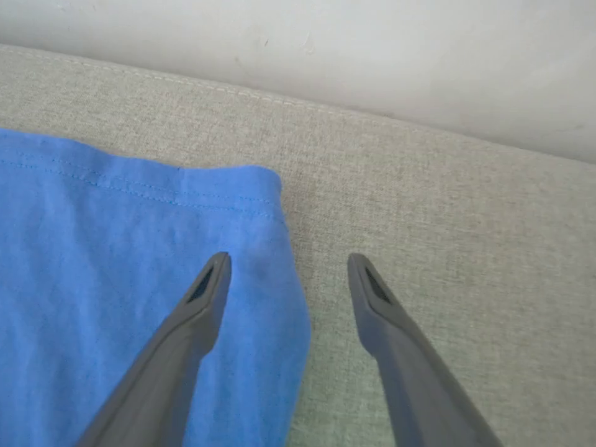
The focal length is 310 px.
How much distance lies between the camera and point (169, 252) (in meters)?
0.155

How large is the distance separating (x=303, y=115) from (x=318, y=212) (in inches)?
2.68

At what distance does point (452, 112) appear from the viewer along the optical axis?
10.75 inches

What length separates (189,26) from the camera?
238 millimetres

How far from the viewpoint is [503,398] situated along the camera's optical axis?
136 mm

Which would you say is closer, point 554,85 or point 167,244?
point 167,244

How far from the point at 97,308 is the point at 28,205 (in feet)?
0.246

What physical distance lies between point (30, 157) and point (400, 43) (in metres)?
0.249

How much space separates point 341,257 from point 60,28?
330 mm

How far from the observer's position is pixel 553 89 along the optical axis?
0.224 metres

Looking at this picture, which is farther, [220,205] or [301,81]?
[301,81]

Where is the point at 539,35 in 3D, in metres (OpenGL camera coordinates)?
(0.150, 0.117, -0.186)

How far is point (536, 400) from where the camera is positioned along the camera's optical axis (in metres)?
0.138

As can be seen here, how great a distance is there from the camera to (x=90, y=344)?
0.427 ft

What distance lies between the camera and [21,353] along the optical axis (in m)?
0.125

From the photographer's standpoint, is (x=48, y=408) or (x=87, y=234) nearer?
(x=48, y=408)

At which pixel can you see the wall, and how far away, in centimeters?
(328, 62), 24.6 centimeters

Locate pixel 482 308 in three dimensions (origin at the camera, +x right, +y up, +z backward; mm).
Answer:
(89, -41, -148)
